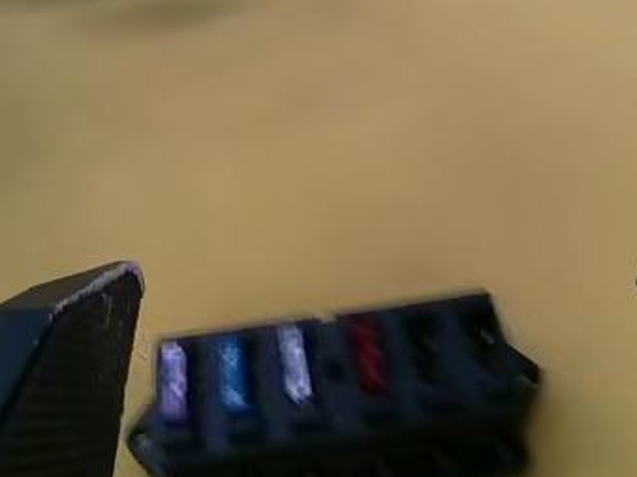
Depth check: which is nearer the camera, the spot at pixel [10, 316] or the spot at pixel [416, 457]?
the spot at pixel [10, 316]
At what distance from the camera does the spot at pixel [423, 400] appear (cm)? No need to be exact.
about 17 cm
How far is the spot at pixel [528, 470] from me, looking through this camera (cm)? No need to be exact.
about 19 cm
